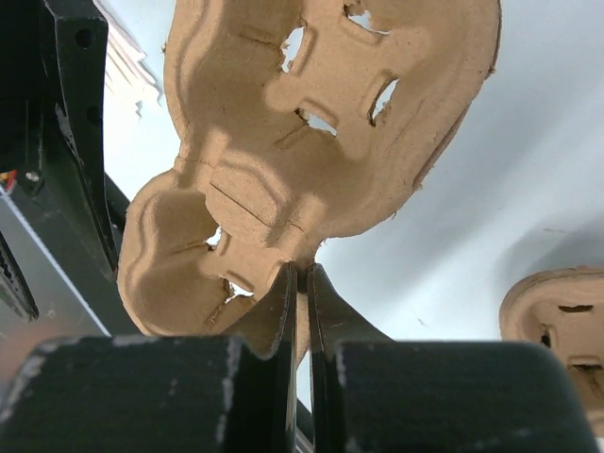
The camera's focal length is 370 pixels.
* **depth of the tan moulded-pulp cup carrier seen at x=311, y=142 (metres):** 0.14
* **farther from lens, pixel x=109, y=63 or pixel x=210, y=130:** pixel x=109, y=63
* **pixel x=343, y=256 vs pixel x=279, y=23 closest:** pixel x=279, y=23
